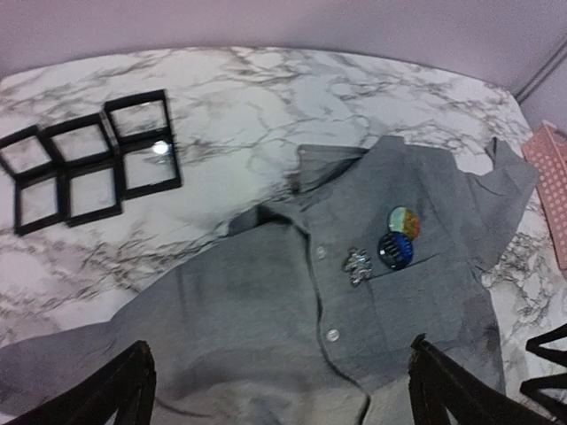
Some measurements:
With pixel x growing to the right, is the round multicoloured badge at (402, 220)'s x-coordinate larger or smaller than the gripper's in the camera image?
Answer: larger
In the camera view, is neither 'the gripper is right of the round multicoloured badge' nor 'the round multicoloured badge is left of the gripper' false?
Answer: no
